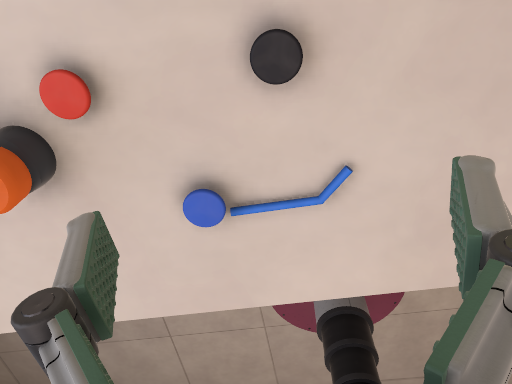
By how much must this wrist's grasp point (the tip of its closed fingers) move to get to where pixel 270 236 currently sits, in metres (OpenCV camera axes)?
(0.014, 0.056, 0.388)

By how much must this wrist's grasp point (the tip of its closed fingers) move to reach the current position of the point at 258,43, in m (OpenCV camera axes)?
(-0.004, -0.160, 0.239)

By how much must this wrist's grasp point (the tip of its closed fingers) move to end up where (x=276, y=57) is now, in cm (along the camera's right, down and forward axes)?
(1.5, -14.8, 24.5)

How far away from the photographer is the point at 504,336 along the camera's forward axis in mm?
84

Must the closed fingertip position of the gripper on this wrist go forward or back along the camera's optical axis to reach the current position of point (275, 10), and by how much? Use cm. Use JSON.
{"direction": "forward", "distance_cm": 24.8}

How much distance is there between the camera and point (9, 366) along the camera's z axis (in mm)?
1968

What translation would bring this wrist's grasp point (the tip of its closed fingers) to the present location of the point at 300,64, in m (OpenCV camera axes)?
(0.040, -0.141, 0.248)

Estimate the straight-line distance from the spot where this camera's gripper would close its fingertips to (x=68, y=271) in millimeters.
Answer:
77

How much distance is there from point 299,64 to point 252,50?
5.1 centimetres

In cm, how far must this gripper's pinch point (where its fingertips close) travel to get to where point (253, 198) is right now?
36.0

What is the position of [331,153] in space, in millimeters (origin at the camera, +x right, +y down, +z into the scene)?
(94, -48, 482)

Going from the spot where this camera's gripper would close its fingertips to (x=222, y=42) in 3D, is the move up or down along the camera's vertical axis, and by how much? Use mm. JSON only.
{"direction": "up", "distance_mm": 171}

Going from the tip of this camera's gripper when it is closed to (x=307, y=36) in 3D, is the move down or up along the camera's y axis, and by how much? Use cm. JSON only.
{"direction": "up", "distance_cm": 17.5}

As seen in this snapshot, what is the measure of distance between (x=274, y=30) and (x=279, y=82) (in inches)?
2.05

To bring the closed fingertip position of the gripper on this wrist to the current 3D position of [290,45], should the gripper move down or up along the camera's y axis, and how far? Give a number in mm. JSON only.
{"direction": "up", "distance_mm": 158}

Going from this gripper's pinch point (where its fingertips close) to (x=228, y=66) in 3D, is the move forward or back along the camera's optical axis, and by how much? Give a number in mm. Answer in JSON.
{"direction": "forward", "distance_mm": 278}

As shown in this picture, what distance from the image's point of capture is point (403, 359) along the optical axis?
1839 millimetres

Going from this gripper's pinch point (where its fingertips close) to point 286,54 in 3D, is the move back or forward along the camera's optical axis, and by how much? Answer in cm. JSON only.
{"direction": "forward", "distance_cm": 24.3}

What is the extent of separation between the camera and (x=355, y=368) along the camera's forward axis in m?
0.949

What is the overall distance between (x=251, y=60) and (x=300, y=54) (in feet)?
0.169
